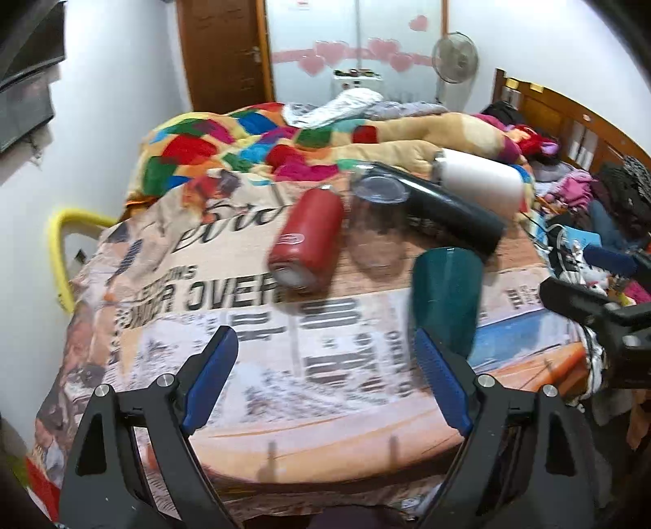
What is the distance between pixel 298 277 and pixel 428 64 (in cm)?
233.4

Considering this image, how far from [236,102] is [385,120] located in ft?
7.23

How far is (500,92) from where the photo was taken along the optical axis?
3.327 ft

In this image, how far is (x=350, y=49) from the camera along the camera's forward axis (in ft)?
4.73

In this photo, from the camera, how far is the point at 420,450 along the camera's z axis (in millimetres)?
150

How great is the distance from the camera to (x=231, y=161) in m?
0.66

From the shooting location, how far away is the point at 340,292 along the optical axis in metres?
0.26

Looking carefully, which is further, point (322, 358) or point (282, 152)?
point (282, 152)

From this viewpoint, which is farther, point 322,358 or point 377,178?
point 377,178

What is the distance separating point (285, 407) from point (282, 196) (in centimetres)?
43.0

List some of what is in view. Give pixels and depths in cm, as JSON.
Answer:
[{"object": "patchwork blanket", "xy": [244, 138], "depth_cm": 78.0}, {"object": "newspaper-covered counter", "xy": [285, 391], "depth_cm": 19.2}]

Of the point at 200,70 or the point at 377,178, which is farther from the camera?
the point at 200,70

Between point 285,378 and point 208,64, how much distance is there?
2.86 metres

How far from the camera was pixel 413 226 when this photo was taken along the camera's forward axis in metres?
0.29

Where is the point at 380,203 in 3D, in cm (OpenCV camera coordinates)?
(5.0, -5.4, 22.1)

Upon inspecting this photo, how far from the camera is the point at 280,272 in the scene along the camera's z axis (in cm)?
22.9

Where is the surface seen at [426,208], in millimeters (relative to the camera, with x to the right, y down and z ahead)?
(113, -61, 263)

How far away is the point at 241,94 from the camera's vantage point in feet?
6.78
